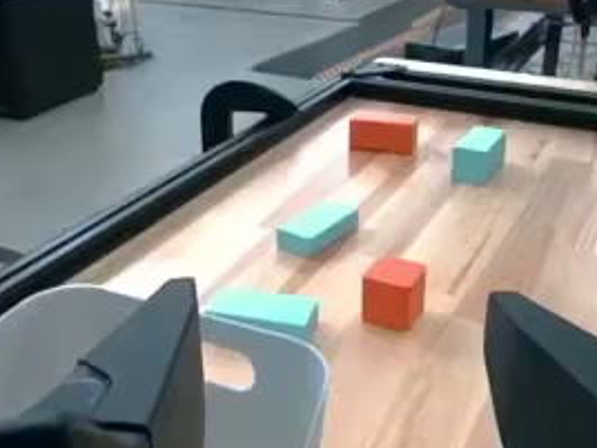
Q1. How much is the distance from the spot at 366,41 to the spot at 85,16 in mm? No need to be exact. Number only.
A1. 1516

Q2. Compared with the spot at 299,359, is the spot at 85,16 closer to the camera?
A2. No

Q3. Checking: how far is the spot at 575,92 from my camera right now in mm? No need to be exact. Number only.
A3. 778

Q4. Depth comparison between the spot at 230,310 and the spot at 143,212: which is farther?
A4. spot at 143,212

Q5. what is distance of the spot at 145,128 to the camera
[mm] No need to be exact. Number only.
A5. 3161

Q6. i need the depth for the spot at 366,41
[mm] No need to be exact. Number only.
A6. 4038

